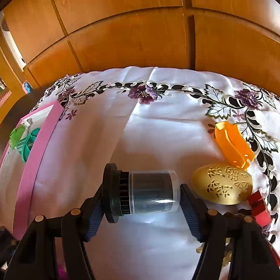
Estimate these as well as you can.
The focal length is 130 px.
Operator: Find the distance between the orange clip at (232, 144) and the camera.
[1] 80 millimetres [2] 127 millimetres
Robot: 2
Operator: Could you tell me how far apart the point at (130, 111) and the orange clip at (232, 144) really are?
[1] 279 millimetres [2] 157 millimetres
Robot: 2
Operator: Judging by depth only, is the point at (67, 74) nearer to the viewer than the tray at (32, 168)?
[1] Yes [2] No
Robot: 2
Operator: Between the point at (139, 119) and the tray at (32, 168), how far is it?
[1] 198 millimetres [2] 421 millimetres [3] 897 millimetres [4] 1911 millimetres
Robot: 1
Operator: For this image, determine the depth of the point at (58, 73).
[1] 458 millimetres [2] 208 millimetres
Robot: 1
Operator: Work out how far the point at (130, 111) is from the camera's viewpoint.
[1] 211 millimetres [2] 457 millimetres
Robot: 1
Operator: What's the distance to the point at (130, 233) from the camera position?
[1] 691 millimetres [2] 113 millimetres [3] 377 millimetres [4] 206 millimetres
Robot: 2
Operator: What's the range from the camera to the point at (139, 119)?
[1] 197 millimetres [2] 421 millimetres
Robot: 1
